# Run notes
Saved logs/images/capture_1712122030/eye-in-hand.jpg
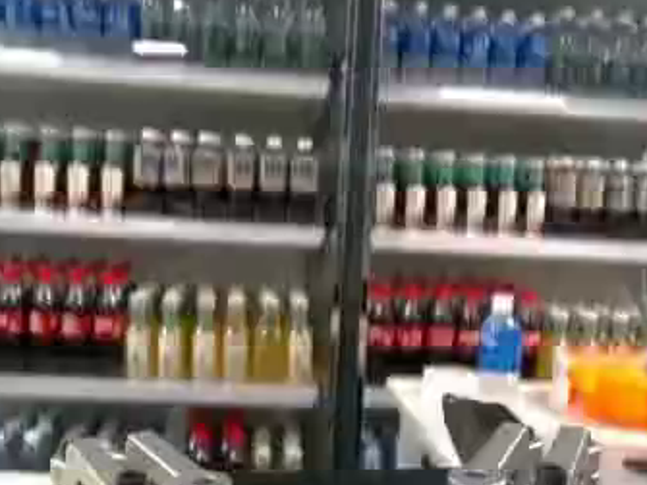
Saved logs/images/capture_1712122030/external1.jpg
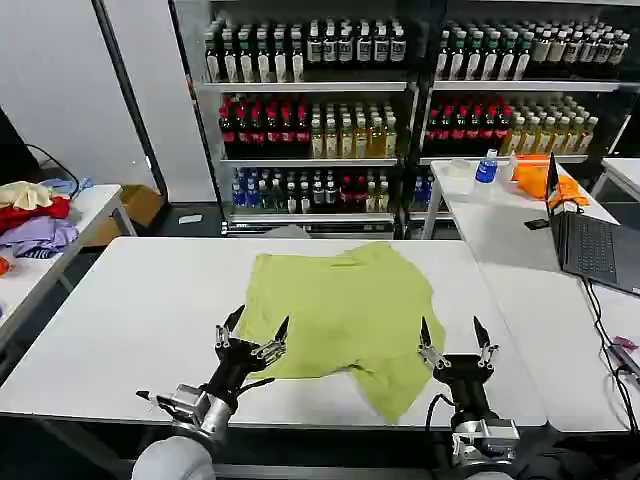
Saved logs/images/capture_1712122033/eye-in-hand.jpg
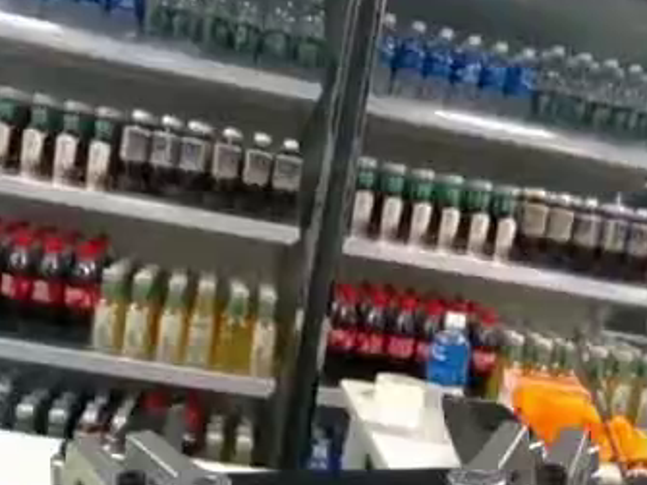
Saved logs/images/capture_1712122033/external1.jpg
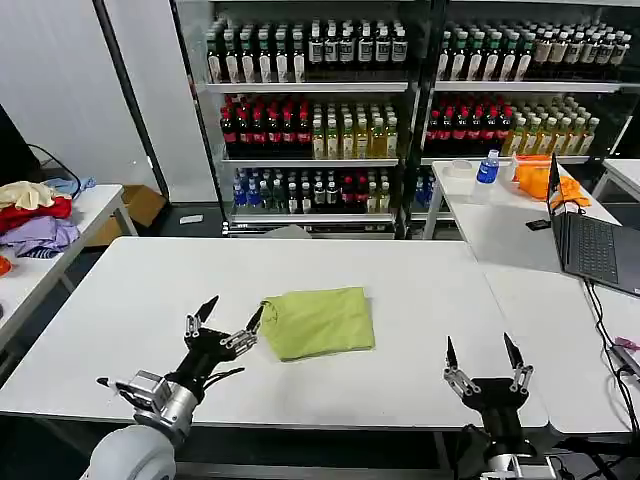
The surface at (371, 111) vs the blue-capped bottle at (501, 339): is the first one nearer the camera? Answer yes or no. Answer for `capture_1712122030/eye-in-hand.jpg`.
No
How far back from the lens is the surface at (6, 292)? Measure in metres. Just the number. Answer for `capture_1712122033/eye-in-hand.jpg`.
1.38
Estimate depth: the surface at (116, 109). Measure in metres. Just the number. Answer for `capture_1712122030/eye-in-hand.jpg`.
1.42
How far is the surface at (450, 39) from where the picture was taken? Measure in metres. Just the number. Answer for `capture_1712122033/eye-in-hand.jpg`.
1.59
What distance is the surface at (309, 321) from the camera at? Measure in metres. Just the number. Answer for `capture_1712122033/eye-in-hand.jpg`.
1.36
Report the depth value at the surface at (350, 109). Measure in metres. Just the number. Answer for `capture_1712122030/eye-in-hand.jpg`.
1.30
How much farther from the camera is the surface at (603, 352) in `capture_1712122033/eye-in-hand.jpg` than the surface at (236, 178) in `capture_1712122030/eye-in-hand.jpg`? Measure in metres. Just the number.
0.22
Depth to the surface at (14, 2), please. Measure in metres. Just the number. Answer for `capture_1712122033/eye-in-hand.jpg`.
1.46
